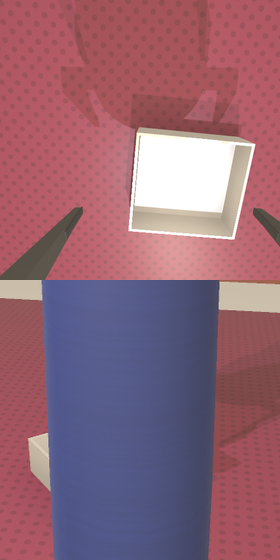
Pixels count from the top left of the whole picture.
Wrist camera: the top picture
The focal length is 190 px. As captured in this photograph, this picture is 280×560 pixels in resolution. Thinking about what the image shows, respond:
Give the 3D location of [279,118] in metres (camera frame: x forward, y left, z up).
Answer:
(0.190, -0.150, 0.023)

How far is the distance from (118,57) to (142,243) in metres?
0.217

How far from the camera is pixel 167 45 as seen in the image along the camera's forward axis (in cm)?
18.2

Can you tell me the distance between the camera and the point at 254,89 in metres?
0.185

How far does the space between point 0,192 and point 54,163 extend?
7.5 cm

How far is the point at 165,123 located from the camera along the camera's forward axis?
0.198 meters

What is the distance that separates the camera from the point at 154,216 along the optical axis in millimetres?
212

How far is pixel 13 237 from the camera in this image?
238mm

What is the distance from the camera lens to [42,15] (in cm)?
18.4

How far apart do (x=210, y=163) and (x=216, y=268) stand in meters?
0.145

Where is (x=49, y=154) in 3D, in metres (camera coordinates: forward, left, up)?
(0.213, 0.100, -0.017)

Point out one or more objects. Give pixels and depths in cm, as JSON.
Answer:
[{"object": "tray", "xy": [188, 183], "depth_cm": 20.8}]

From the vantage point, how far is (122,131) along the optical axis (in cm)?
20.3

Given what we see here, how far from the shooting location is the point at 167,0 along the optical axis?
17.4 cm

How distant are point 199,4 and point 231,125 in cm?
12.3
